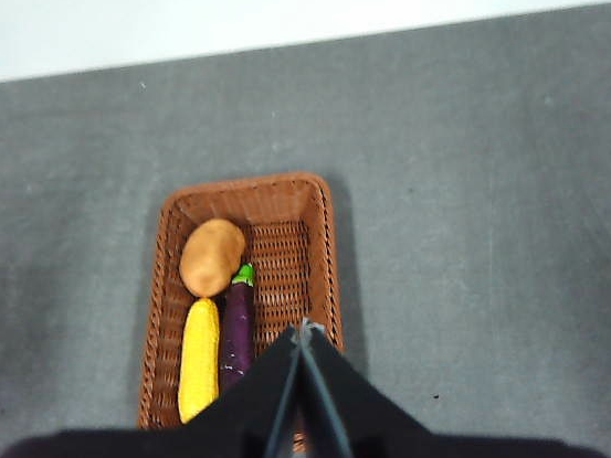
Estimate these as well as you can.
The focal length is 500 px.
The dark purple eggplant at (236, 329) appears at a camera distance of 20 in.
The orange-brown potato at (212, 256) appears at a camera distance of 21 in.
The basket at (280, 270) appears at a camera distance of 22 in.
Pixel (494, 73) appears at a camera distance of 27 in.
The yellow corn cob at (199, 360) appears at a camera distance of 19 in.
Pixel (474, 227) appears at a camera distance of 23 in.
